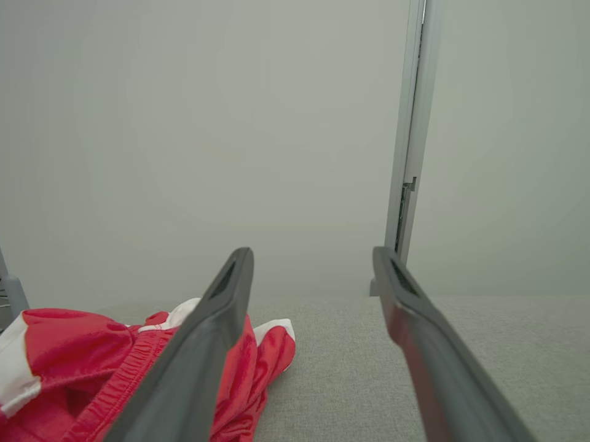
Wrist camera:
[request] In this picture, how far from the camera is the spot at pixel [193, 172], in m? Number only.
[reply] 0.673
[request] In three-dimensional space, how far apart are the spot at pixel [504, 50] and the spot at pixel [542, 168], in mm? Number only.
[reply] 292
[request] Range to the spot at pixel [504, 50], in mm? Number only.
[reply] 585
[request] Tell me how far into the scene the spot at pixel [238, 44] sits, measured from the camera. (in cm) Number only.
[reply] 59.1
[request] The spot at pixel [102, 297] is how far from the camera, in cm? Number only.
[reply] 77.7
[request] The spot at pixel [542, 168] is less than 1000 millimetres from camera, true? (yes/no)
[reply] yes
